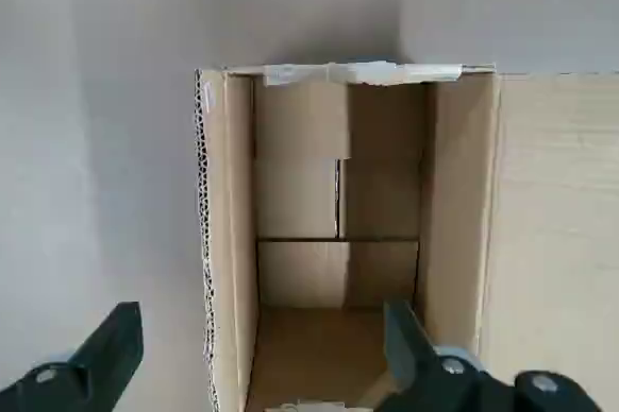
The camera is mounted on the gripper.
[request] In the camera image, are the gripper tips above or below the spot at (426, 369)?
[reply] The gripper tips appear above the spot at (426, 369) in the camera image.
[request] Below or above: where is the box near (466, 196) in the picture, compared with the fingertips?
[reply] The box near (466, 196) appears above the fingertips in the picture.
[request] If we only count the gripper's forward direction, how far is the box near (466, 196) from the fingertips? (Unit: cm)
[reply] That'd be 22.5 cm.
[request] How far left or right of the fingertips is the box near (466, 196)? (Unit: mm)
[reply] 171 mm to the right, more or less.
